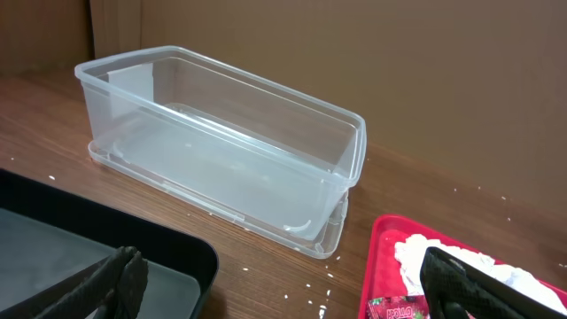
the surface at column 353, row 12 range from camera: 0.514 metres
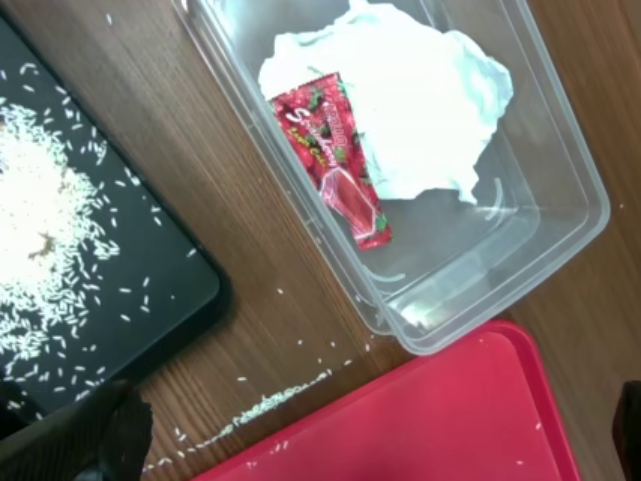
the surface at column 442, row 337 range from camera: 0.316 metres
